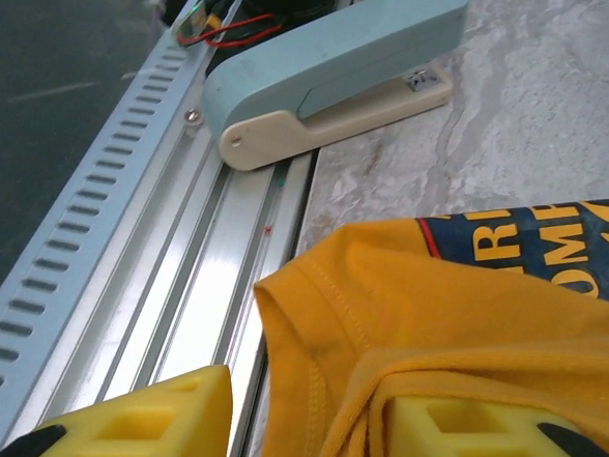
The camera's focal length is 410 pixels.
From the viewpoint of this photo, point x=474, y=4 is 0.32 metres away.
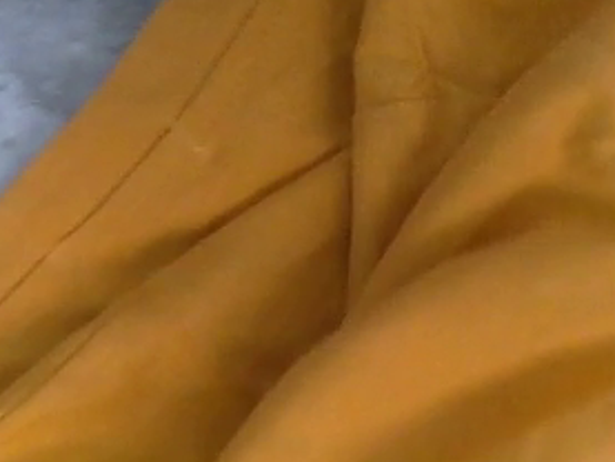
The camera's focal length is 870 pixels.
From the viewpoint of this photo, point x=445, y=267 is 0.17 metres away.
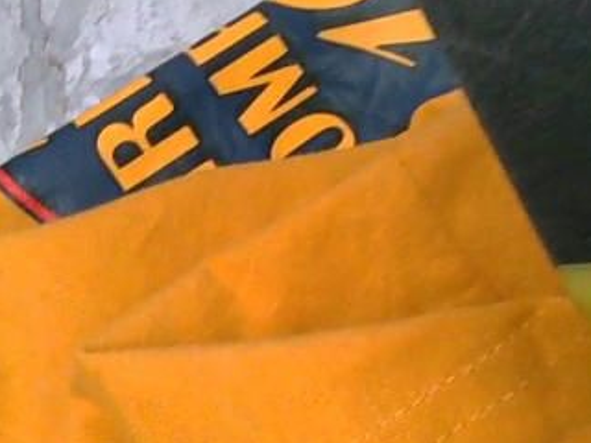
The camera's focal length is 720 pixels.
From the viewpoint of this photo, point x=167, y=405 is 0.10 metres away.
